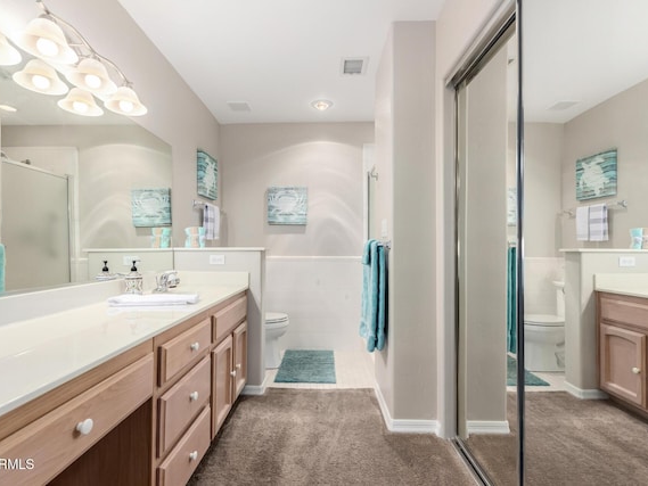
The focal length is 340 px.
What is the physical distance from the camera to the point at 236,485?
1.49 meters

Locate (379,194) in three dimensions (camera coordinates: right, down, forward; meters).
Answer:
(0.40, -0.36, 2.48)

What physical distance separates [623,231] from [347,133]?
10.1 feet

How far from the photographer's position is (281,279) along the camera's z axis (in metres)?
3.56

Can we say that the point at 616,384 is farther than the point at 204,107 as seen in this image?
No

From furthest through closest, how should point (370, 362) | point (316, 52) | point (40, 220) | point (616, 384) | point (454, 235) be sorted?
point (370, 362), point (316, 52), point (454, 235), point (40, 220), point (616, 384)

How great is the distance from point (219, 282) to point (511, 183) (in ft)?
6.30

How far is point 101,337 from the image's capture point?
1028mm

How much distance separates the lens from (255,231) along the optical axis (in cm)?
365

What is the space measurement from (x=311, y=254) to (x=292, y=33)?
6.71 feet

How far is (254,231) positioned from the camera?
365 cm

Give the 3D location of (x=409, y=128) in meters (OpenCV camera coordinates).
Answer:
(0.49, -0.67, 1.99)

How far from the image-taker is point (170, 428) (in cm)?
122

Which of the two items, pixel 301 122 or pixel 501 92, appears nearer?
pixel 501 92

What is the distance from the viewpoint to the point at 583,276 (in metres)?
0.98

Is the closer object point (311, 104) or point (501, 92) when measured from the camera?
point (501, 92)

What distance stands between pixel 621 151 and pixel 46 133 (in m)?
1.96

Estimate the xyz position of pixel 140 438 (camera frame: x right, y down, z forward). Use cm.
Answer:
(-60, 64, 111)

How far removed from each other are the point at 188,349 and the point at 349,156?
9.06 feet

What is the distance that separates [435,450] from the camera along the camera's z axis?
180 centimetres

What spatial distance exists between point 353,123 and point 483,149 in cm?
221

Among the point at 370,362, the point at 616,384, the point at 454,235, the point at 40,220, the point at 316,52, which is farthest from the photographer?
the point at 370,362

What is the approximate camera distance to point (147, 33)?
213 cm
